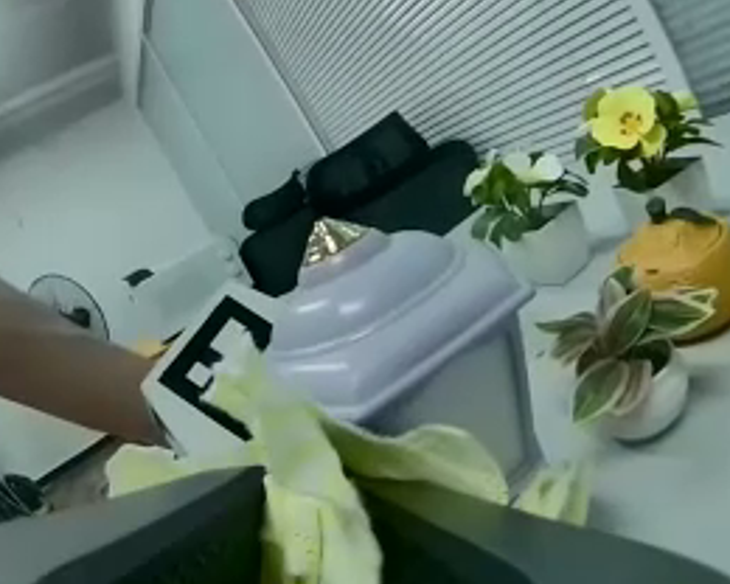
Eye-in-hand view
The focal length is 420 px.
Q: For the point at column 203, row 141 and the yellow cloth at column 301, row 568, which is farther from the camera? Answer in a sentence.
A: Ranking the point at column 203, row 141 and the yellow cloth at column 301, row 568 by depth, the farther comes out as the point at column 203, row 141.
Q: Report the depth value at the point at column 242, row 65. Measure in metres. A rough figure will do. Answer in a sentence.
A: The point at column 242, row 65 sits 1.5 meters from the camera.
Q: Tell me the distance from the viewpoint to the point at column 467, row 63. Measure in metres. A rough figure will do. Answer in a sentence.
A: The depth of the point at column 467, row 63 is 0.9 meters.
